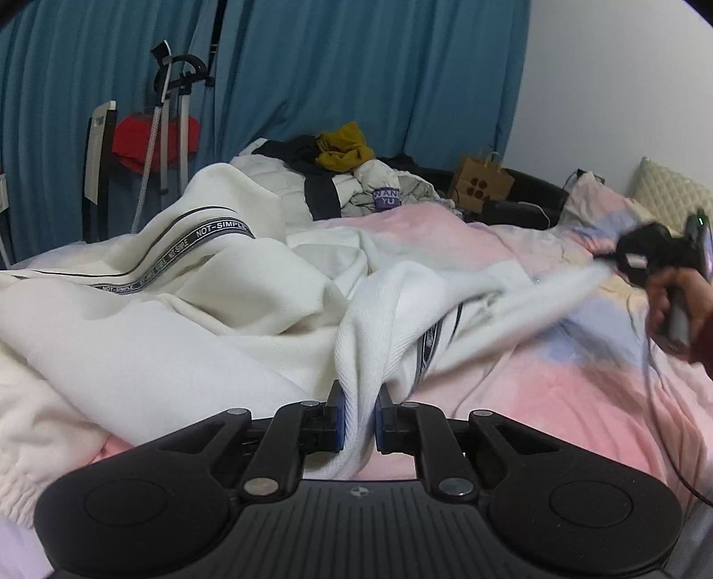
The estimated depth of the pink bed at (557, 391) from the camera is 32 cm.
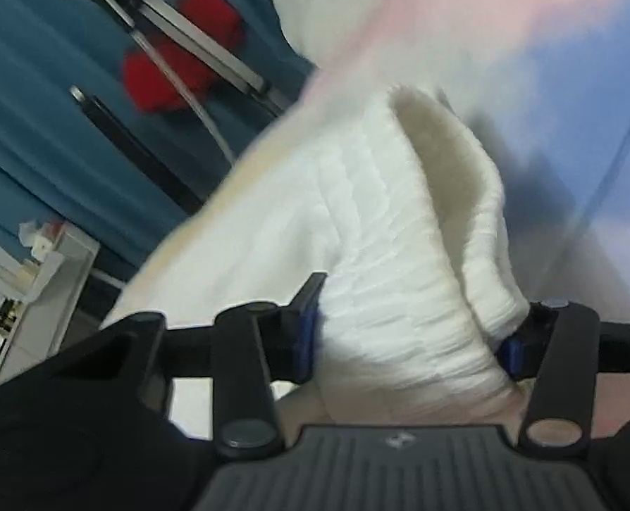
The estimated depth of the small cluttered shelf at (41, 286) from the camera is 156 cm.
